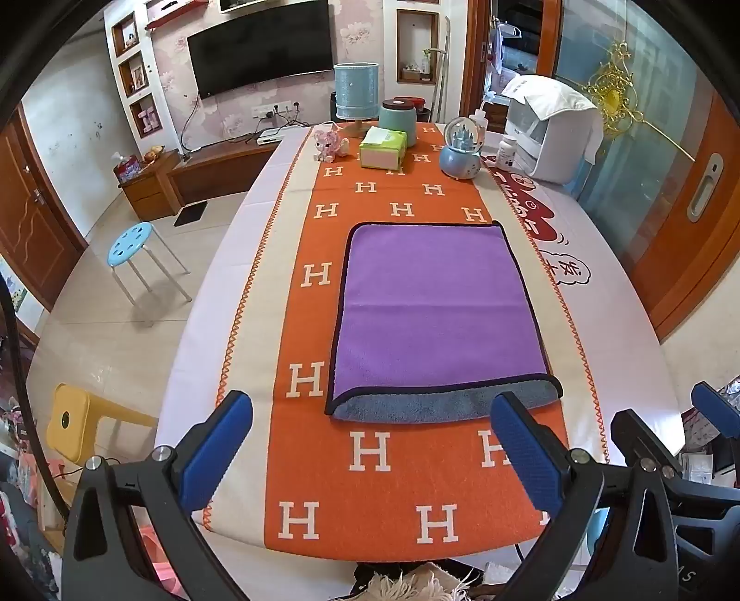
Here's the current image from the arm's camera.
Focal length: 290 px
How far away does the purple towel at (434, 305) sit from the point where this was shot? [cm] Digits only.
39.5

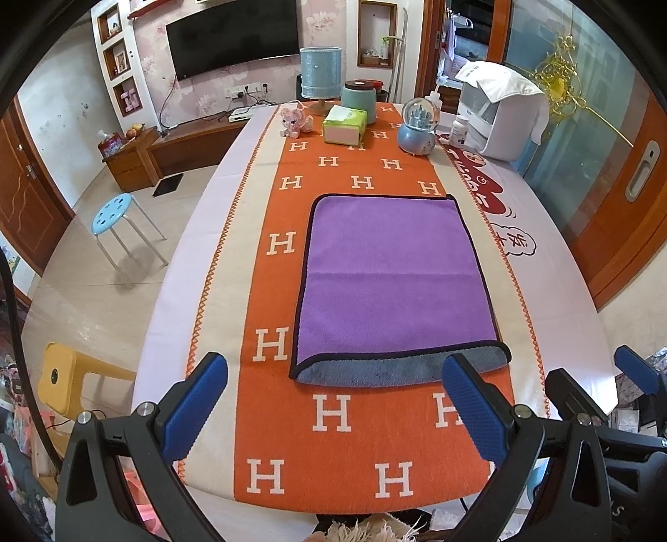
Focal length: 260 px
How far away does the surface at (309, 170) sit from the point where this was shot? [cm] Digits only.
53.6

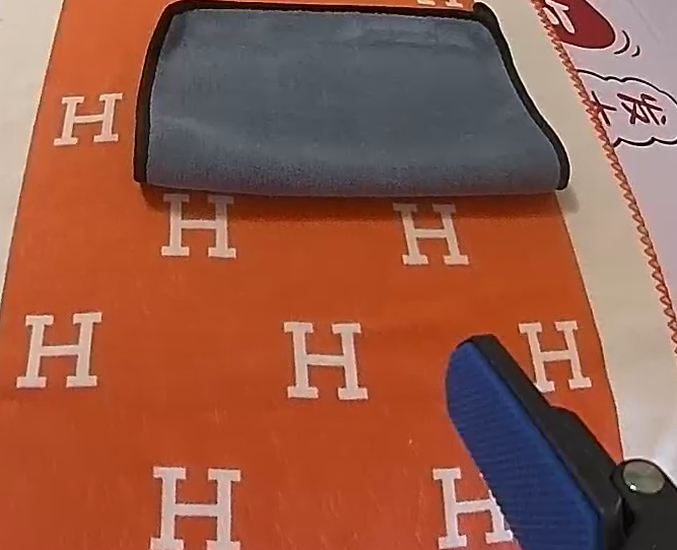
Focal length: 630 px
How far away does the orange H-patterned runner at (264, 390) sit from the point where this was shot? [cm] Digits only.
33.8

